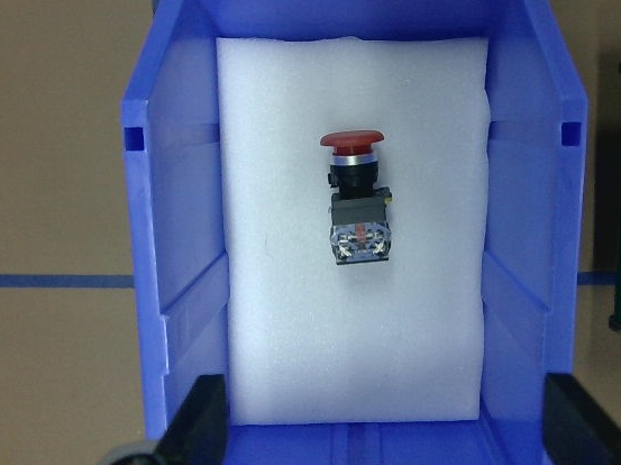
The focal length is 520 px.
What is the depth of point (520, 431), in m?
0.279
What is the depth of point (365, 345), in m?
0.351
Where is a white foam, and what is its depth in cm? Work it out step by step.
Position in the image: (370, 342)
Edge pixels: (353, 38), (356, 420)
Span in pixels = √((356 - 353)² + (420 - 38)²) = 382 px
Actual span ≈ 25.4 cm
Depth = focal length · actual span / span in pixels = 520 · 25.4 / 382 = 34.6 cm
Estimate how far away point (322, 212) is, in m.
0.339
